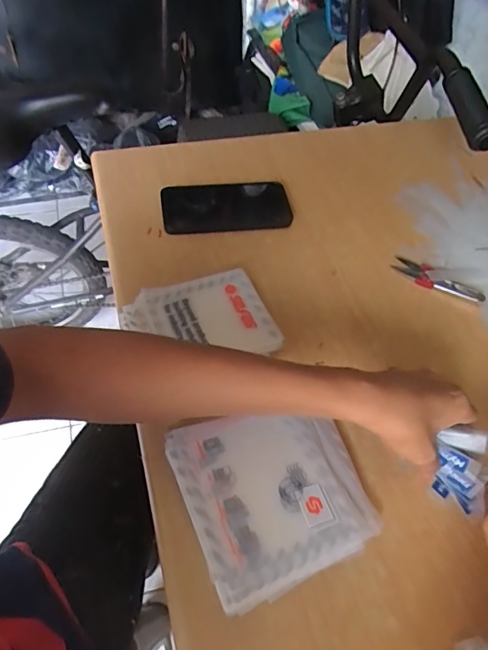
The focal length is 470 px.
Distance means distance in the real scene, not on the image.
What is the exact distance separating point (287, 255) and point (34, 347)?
1.023 ft

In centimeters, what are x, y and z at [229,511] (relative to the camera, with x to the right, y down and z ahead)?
(-1.1, 14.2, 36.3)

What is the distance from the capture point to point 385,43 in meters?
1.107

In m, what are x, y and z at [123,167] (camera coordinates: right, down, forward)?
(-0.154, -0.200, 0.582)

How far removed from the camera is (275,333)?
1.502 feet

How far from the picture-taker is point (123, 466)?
618mm

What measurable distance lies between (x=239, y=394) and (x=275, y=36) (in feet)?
4.512

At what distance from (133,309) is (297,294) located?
176mm

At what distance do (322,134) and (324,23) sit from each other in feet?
2.152

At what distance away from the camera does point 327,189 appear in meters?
0.619

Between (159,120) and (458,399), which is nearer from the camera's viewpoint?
(458,399)

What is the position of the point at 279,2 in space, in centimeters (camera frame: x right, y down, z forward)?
(11.1, -100.2, 142.0)

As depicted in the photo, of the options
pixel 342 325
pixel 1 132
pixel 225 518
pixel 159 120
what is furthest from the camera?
pixel 159 120

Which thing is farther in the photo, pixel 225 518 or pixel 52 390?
pixel 225 518

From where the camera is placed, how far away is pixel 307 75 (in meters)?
1.203

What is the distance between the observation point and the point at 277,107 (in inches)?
51.36

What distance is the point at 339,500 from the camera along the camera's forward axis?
1.230ft

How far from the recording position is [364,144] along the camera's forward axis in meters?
0.691

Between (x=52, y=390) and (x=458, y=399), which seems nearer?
(x=52, y=390)

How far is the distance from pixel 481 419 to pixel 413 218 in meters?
0.264

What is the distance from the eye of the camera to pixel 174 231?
54.5 cm

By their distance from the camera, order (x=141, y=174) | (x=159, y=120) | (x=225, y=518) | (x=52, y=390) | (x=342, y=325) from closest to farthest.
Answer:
(x=52, y=390), (x=225, y=518), (x=342, y=325), (x=141, y=174), (x=159, y=120)

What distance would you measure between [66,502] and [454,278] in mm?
540
